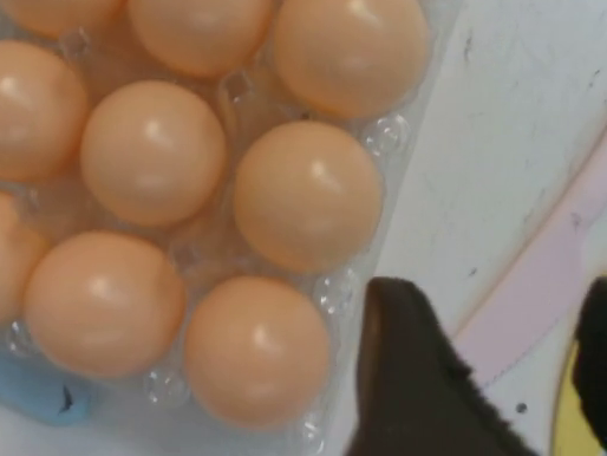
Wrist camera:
Length of the straight line joining the egg box at (390, 137) and the corner egg at (256, 353)?
=> approximately 9.2 centimetres
